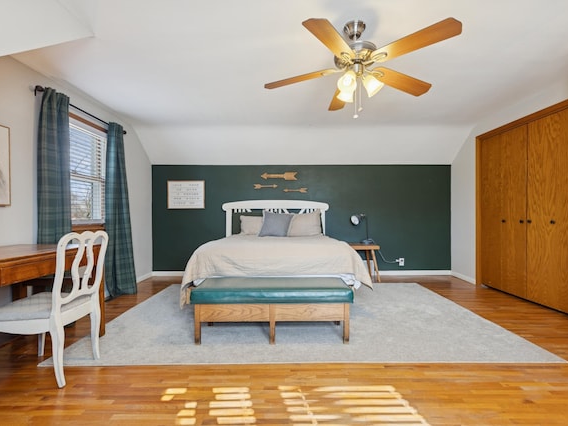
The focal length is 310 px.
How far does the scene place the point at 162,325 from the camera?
2934 mm

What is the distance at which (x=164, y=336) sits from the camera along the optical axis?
8.75 feet

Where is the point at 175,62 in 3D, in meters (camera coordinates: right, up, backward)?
(-0.94, 1.30, -2.72)

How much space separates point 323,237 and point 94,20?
3.23 metres

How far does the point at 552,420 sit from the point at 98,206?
4598mm

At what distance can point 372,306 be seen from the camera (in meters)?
3.50

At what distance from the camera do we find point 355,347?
243 cm

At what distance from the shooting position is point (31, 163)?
9.44 ft

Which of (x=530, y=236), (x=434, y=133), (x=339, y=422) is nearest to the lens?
(x=339, y=422)

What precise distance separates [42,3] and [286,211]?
385cm

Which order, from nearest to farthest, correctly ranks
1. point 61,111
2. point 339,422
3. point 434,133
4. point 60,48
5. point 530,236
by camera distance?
point 339,422 → point 60,48 → point 61,111 → point 530,236 → point 434,133

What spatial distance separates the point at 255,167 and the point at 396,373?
399 centimetres

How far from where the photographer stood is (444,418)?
5.26 ft

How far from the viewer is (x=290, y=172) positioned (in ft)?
17.6

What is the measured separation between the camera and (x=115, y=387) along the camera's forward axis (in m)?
1.90

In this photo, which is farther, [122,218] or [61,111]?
[122,218]

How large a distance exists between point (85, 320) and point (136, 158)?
102 inches

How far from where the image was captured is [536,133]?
359 cm

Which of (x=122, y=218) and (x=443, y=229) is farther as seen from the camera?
(x=443, y=229)

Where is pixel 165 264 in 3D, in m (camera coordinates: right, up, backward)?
(-2.02, -0.88, -5.36)

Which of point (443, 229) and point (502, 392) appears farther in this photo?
point (443, 229)

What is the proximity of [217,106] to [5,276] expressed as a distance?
107 inches

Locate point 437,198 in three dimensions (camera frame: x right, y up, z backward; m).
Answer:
(2.65, 0.25, -5.40)
